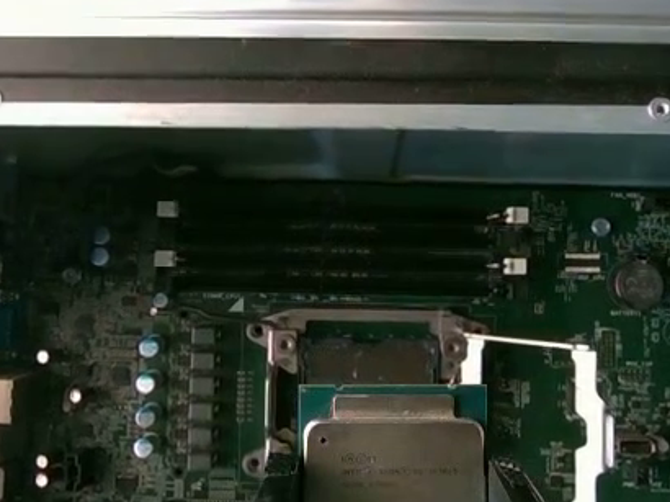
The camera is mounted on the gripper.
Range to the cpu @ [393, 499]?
5.8 inches
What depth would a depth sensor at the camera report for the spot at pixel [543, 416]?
10.7 inches
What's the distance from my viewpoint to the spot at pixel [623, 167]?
9.3 inches
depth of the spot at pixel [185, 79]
5.2 inches
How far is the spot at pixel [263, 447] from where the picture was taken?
10.8 inches
